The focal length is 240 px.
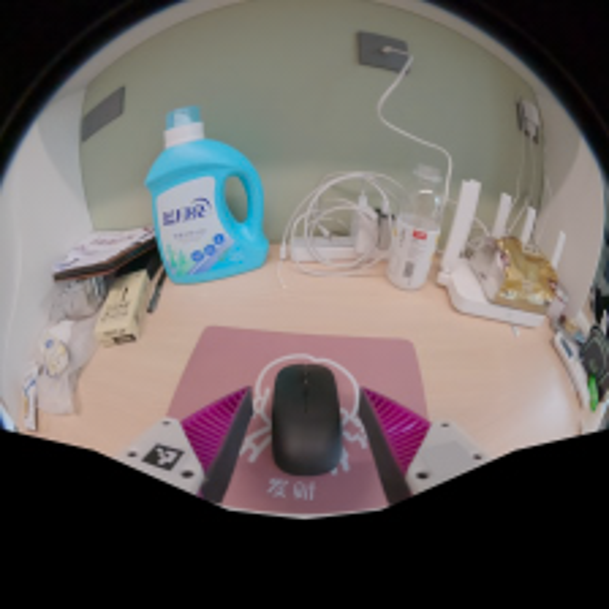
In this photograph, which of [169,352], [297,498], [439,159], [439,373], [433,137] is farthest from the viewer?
[439,159]

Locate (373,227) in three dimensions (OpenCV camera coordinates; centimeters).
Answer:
(10.7, -11.9, 34.5)

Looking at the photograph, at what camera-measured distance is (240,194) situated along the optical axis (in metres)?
0.380

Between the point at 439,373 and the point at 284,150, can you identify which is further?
the point at 284,150

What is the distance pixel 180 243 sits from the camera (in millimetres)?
311

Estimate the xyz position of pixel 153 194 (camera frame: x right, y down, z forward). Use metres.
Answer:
(-0.216, -0.156, 0.261)

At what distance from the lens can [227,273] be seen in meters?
0.366

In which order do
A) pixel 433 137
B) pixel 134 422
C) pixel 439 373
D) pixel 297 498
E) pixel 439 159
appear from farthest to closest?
pixel 439 159 > pixel 433 137 > pixel 439 373 > pixel 134 422 > pixel 297 498

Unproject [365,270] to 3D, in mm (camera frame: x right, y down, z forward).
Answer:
(101, -55, 385)

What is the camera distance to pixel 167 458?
6.7cm

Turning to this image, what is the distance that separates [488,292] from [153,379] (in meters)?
0.463

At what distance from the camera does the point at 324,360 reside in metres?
0.254

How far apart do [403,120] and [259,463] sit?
50.3 cm

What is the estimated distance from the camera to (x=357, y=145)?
32.4 cm

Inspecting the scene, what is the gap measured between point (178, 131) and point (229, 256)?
0.213 m

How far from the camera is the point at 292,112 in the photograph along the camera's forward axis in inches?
11.43

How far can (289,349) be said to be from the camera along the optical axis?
0.265 metres

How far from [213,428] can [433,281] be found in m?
0.386

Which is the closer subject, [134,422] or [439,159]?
[134,422]

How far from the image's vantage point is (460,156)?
0.992 feet

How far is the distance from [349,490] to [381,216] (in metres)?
0.373

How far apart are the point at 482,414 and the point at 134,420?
1.252 feet

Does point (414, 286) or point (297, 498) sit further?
point (414, 286)
